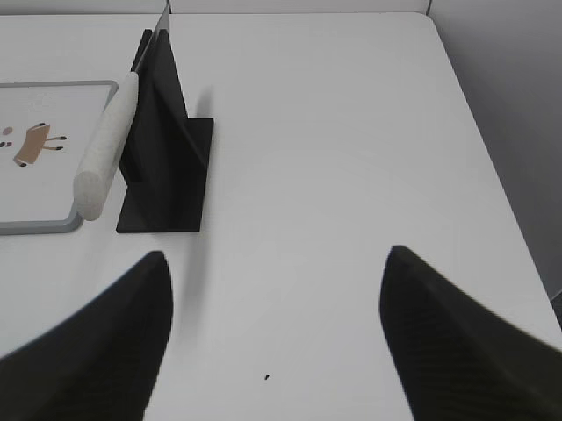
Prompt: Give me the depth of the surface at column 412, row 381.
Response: approx. 98 mm

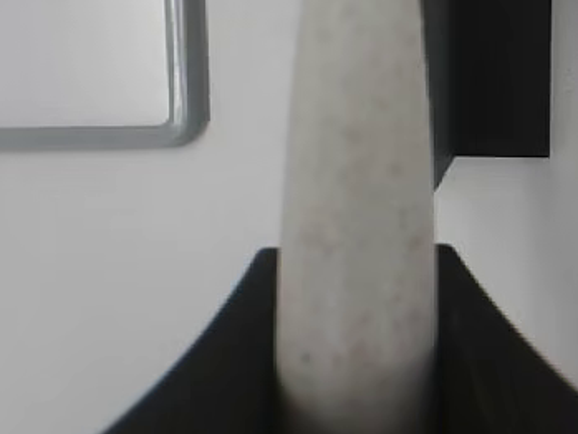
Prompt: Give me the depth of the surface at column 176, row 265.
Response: approx. 288 mm

